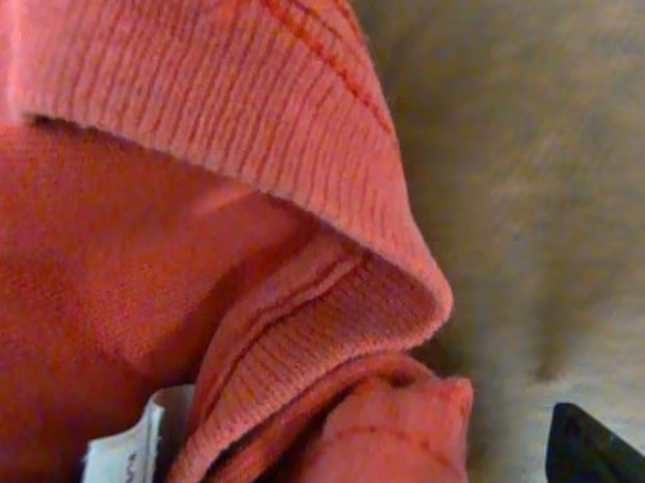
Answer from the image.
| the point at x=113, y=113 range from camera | 7.6 centimeters |
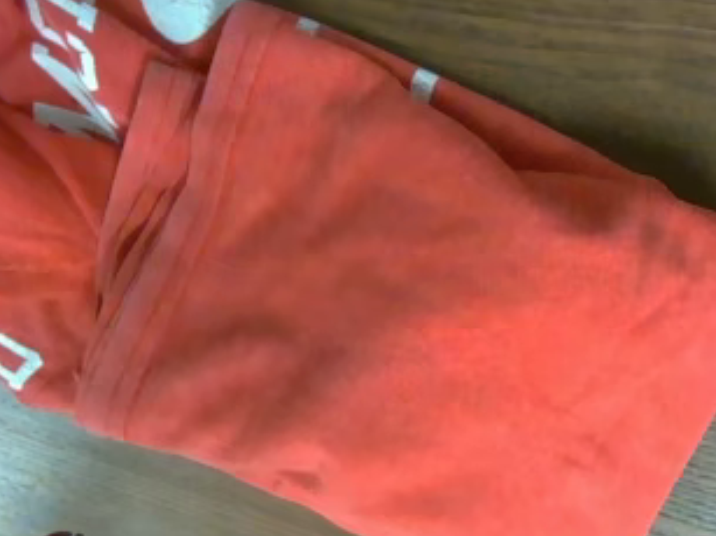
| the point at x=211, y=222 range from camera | 25.6 centimeters |
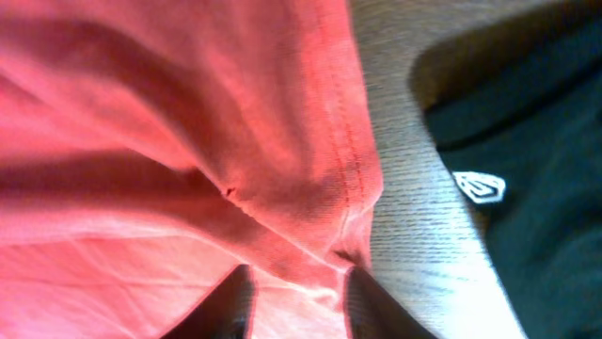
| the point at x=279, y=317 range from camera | 19.0 centimeters |
